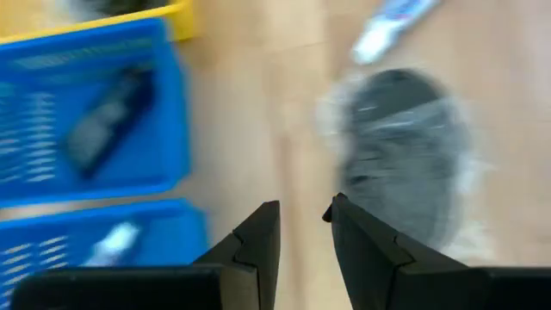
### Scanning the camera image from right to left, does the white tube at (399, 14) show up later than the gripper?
No

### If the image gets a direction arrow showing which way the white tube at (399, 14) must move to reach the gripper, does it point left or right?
Left

